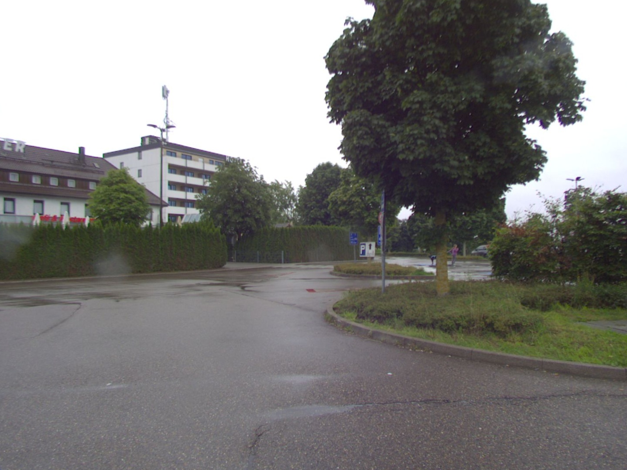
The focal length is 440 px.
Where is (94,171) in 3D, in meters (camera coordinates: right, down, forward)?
(-26.53, -7.48, 52.72)

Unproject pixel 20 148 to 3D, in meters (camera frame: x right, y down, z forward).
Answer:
(-31.00, -8.87, 46.09)

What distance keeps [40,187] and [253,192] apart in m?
25.0

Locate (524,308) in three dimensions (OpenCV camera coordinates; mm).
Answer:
(3235, 1092, 6678)

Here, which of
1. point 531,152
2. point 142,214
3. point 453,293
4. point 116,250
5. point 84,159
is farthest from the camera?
point 84,159

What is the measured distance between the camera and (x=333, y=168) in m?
51.6

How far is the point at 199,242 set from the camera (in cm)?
2898

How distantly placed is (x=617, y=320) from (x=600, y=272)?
4.00m

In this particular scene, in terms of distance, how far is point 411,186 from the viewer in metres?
7.84

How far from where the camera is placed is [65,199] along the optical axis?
151 ft

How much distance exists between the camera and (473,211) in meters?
8.48

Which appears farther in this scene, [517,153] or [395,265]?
[395,265]

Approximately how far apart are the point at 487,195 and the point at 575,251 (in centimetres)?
380

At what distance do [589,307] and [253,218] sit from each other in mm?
29195

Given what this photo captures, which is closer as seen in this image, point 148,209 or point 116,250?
point 116,250

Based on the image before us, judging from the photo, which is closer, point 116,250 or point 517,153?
point 517,153

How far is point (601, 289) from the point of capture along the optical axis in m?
8.73

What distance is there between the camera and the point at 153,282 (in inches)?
1060

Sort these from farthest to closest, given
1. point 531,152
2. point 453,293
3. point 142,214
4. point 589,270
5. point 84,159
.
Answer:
1. point 84,159
2. point 142,214
3. point 589,270
4. point 453,293
5. point 531,152

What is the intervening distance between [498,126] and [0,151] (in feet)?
169

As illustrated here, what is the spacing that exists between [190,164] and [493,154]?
7769 centimetres

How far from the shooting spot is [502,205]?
27.7 feet

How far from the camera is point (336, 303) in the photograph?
10718mm
